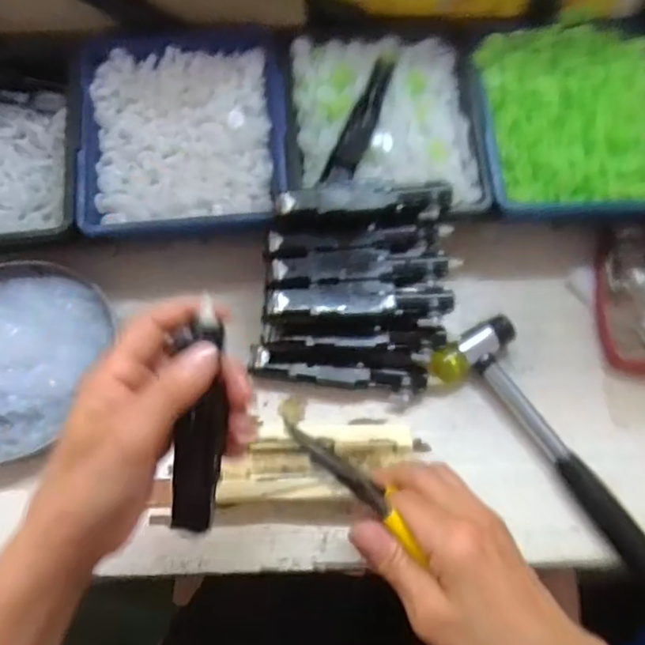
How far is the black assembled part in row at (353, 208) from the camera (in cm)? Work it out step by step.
Edges: (274, 208), (452, 200)
Actual span ~ 12.0 cm
Span in the image = sqrt((452 - 274)**2 + (208 - 200)**2) = 178 px
Focal length ~ 590 px
Distance from the camera = focal length * actual span / span in the image = 590 * 12.0 / 178 = 39.8 cm
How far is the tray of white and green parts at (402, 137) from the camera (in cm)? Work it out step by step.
Edges: (287, 161), (483, 161)
Actual span ~ 14.6 cm
Span in the image = 483 - 287 = 196 px
Distance from the camera = focal length * actual span / span in the image = 590 * 14.6 / 196 = 43.9 cm
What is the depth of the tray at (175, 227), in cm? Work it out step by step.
Edges: (80, 132), (287, 132)
Actual span ~ 15.5 cm
Span in the image = 287 - 80 = 207 px
Distance from the camera = focal length * actual span / span in the image = 590 * 15.5 / 207 = 44.2 cm
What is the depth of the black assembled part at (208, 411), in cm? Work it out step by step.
Edges: (202, 296), (201, 533)
Actual span ~ 11.8 cm
Span in the image = sqrt((202 - 201)**2 + (533 - 296)**2) = 237 px
Distance from the camera = focal length * actual span / span in the image = 590 * 11.8 / 237 = 29.4 cm
